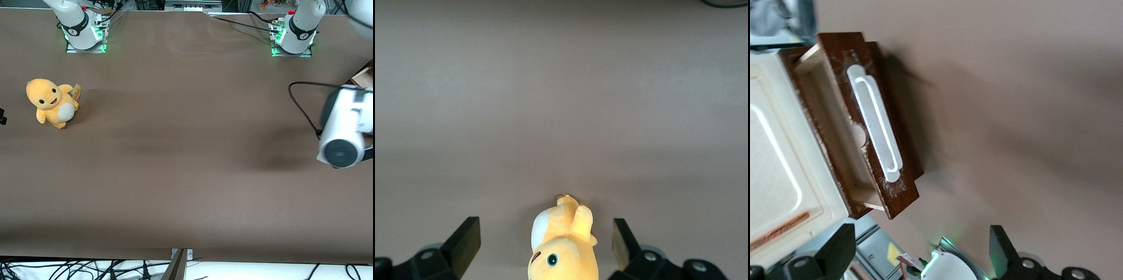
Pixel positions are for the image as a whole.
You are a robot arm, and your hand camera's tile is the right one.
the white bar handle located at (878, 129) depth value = 15.5 in
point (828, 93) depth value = 17.4 in
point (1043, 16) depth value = 12.3 in
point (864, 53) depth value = 15.7 in
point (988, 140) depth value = 17.8 in
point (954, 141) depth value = 20.2 in
